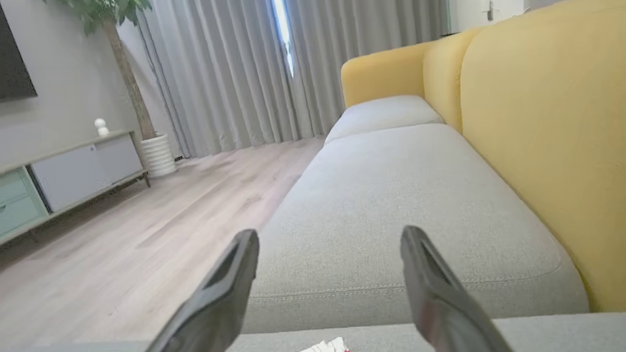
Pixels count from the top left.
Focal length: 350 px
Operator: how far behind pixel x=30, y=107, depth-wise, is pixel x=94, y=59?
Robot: ~0.62m
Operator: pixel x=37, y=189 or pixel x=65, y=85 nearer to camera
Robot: Pixel x=37, y=189
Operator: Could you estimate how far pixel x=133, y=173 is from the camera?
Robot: ~2.86m
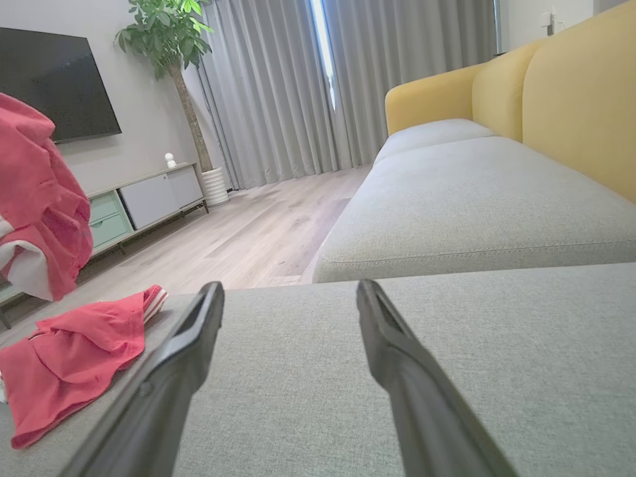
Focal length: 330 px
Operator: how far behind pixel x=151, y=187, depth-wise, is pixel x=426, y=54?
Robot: ~0.73m
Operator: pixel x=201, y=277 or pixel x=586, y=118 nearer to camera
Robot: Pixel x=586, y=118
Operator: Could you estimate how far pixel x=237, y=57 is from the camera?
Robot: ~3.60m
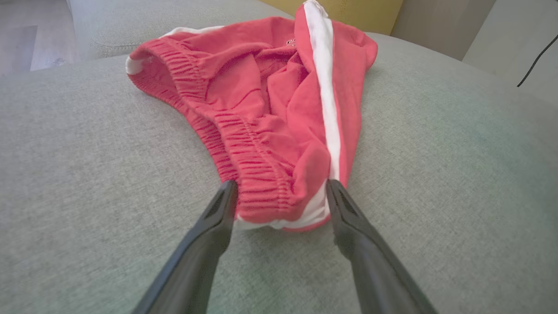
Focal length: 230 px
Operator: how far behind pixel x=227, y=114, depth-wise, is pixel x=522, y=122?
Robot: ~0.14m
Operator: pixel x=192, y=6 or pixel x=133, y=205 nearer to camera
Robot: Pixel x=133, y=205
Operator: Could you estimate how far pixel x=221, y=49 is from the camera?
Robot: ~0.21m
